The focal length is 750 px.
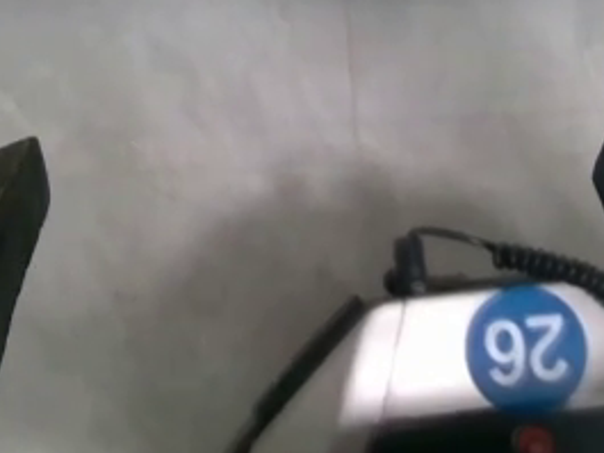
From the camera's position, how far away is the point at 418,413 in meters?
0.587

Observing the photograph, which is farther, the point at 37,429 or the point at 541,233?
the point at 541,233

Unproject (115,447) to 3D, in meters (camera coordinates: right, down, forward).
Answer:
(-0.188, 0.222, 0.752)

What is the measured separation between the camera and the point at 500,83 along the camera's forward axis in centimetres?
85.6

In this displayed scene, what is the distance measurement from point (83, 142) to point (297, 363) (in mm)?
317

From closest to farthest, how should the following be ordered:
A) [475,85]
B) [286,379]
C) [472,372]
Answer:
[472,372] < [286,379] < [475,85]

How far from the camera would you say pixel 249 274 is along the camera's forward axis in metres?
0.793

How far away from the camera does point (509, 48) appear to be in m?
0.858

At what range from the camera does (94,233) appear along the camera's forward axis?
0.767 meters

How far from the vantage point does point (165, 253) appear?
77.9 centimetres

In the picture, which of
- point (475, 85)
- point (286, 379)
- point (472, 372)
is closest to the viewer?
point (472, 372)

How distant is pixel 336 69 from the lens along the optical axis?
0.821m

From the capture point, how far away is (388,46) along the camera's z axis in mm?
831

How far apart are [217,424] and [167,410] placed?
53mm

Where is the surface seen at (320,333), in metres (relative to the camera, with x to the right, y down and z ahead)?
(0.017, 0.102, 0.727)

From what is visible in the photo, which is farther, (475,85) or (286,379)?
(475,85)

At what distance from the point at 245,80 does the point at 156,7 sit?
0.123 m

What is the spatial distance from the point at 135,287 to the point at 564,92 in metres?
0.535

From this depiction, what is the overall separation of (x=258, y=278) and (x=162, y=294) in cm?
10.2

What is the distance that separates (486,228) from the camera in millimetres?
850

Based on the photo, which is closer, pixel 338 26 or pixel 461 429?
pixel 461 429

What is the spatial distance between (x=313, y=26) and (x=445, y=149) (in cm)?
20.2

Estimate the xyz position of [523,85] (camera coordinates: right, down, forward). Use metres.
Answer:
(0.254, -0.164, 0.862)
